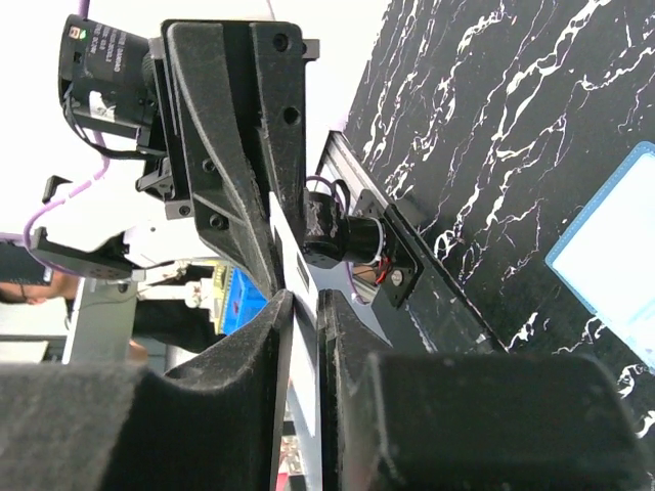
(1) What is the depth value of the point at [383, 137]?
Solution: 58 cm
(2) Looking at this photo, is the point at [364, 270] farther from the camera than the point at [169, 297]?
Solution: No
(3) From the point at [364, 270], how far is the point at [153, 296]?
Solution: 108 cm
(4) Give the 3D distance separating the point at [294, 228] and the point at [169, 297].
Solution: 140 cm
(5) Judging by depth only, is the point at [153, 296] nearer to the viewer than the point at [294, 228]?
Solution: No
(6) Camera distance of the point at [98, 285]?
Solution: 91 cm
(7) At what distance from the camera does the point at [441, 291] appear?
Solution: 43 cm
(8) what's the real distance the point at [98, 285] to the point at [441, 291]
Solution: 81 cm
